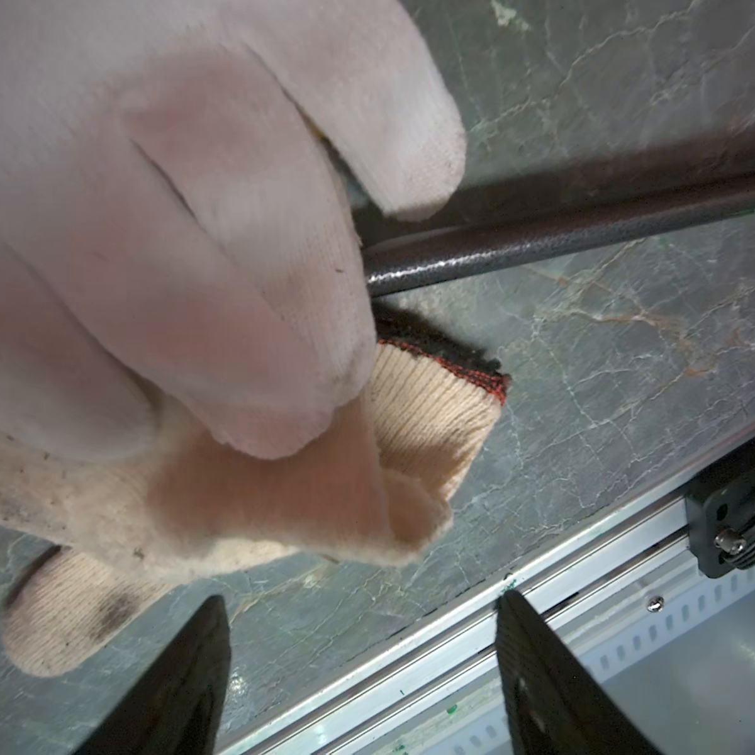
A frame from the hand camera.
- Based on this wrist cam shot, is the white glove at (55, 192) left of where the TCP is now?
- Yep.
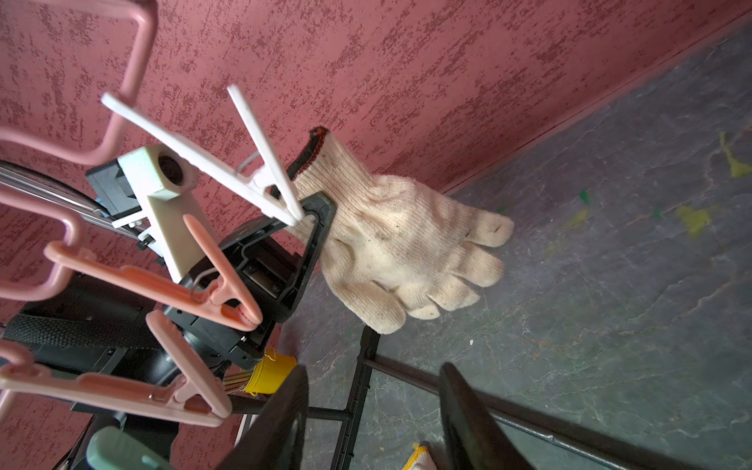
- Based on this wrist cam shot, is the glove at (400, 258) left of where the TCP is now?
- Nope.
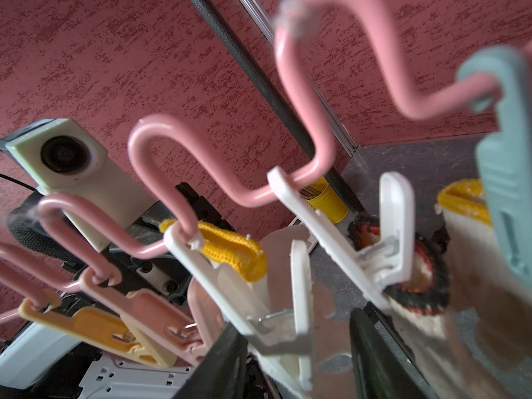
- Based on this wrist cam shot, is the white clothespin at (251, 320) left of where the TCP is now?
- Yep.
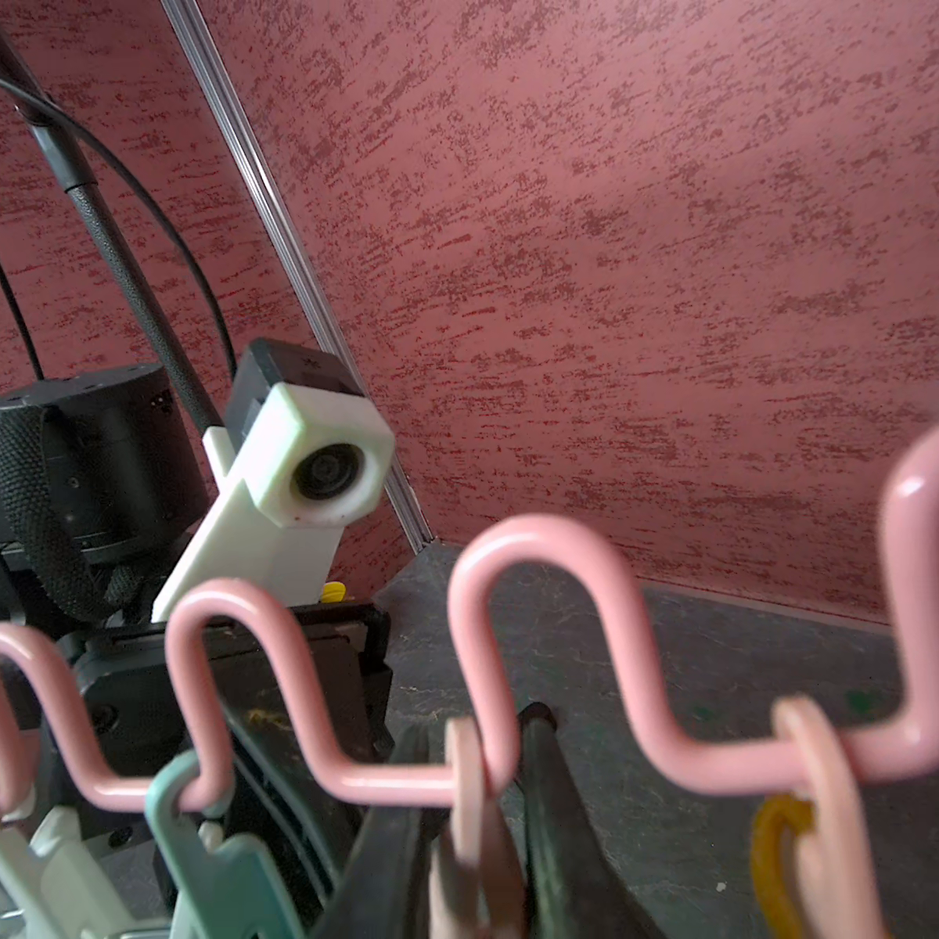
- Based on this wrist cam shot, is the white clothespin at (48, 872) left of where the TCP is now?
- Yep.
